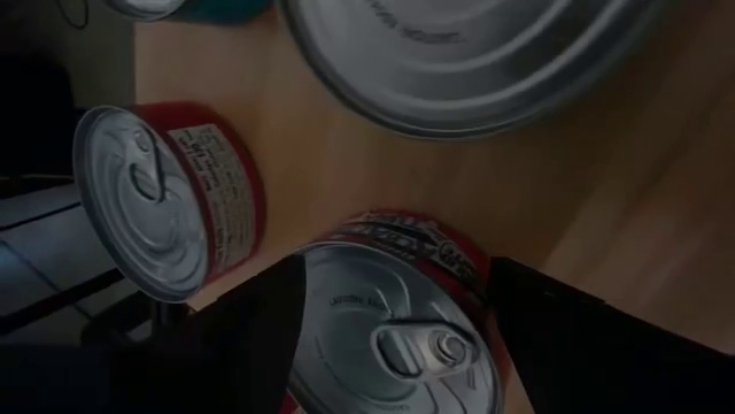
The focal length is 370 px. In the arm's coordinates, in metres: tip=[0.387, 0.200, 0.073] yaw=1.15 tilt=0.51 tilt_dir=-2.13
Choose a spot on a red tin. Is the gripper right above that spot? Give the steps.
Red tin: pixel (395, 334)
Going straight down, the gripper lands at: (404, 275)
Offset right in the picture: about 0.001 m
Offset up in the picture: about -0.016 m
Picture right, in the arm's axes = (cos(yaw), sin(yaw)) = (cos(1.15), sin(1.15)) = (0.408, 0.913)
Picture up, in the arm's axes = (-sin(yaw), cos(yaw)) = (-0.913, 0.408)
Move = offset right * picture right + offset up * picture up = 0.001 * (0.408, 0.913) + (-0.016) * (-0.913, 0.408) = (0.015, -0.006) m
Target = tip + move = (0.387, 0.200) + (0.015, -0.006) = (0.402, 0.194) m
Distance to move = sqrt(0.015^2 + (-0.006)^2) = 0.016 m
Lined up (within 0.02 m)? 0.016 < 0.02, so yes
